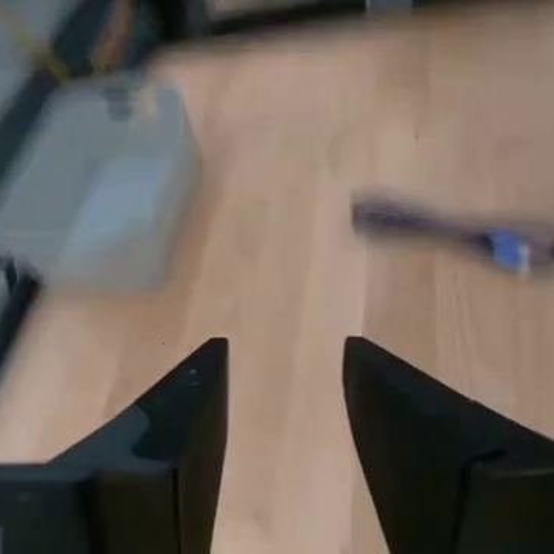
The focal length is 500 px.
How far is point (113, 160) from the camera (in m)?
0.55
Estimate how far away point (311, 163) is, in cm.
46.6
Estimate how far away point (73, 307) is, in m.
0.46
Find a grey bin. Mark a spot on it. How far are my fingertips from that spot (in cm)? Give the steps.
Where the fingertips would meet: pixel (288, 369), depth ≈ 11.0 cm
Grey bin: pixel (90, 210), depth ≈ 51.6 cm
Forward = object depth - fingertip depth = 51.6 - 11.0 = 40.6 cm
Right of the fingertips ≈ -16.8 cm
Down from the fingertips ≈ -9.4 cm
Total distance = √(forward² + right² + down²) = √(40.6² + (-16.8)² + (-9.4)²) = 44.9 cm
